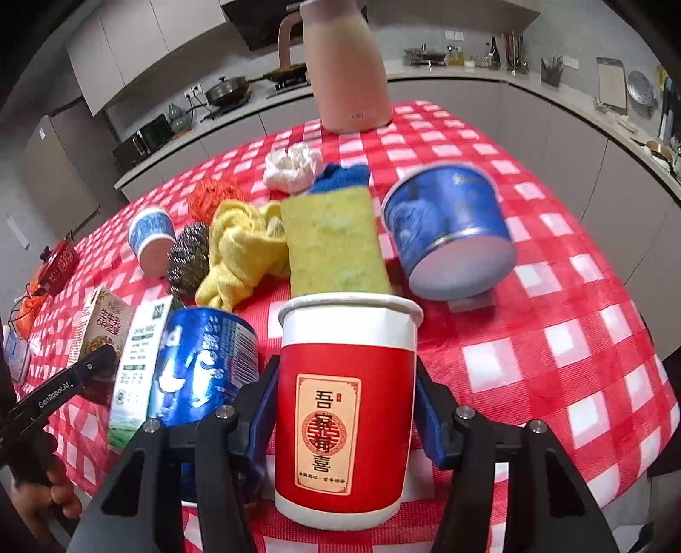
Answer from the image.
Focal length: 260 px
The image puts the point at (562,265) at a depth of 16.0cm.
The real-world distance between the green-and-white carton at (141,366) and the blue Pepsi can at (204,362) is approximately 9.0cm.
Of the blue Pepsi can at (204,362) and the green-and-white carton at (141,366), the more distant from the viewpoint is the green-and-white carton.
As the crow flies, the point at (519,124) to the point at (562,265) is 178.1cm.
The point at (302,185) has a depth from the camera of 28.4cm.
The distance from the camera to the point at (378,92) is 32.5cm.
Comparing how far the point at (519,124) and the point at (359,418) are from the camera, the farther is the point at (519,124).
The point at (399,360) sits 8.9cm from the camera.
